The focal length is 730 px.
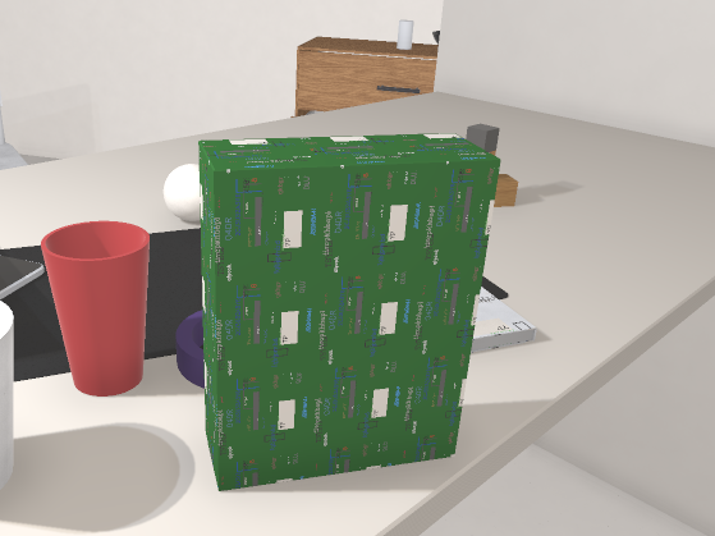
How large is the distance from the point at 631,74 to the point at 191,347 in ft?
3.76

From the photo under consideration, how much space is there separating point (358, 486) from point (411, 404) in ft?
0.20

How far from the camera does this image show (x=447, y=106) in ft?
5.07

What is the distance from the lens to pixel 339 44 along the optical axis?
205.5cm

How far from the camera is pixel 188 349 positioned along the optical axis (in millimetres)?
542

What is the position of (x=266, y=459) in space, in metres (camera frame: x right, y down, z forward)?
(-0.056, 0.118, 0.441)

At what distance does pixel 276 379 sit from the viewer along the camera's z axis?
42.0cm

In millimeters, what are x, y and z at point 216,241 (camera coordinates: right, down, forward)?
(-73, -14, 372)

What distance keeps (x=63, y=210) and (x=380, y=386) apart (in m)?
0.57

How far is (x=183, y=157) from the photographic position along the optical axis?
1091mm

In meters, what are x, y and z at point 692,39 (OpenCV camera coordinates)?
(0.581, -0.398, 1.319)

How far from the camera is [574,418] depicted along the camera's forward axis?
168.5cm

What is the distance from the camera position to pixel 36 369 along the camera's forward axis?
1.788 ft

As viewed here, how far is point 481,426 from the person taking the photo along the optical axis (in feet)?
1.72

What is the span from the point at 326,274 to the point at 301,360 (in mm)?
55

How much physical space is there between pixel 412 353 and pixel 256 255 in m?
0.12

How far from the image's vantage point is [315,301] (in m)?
0.41
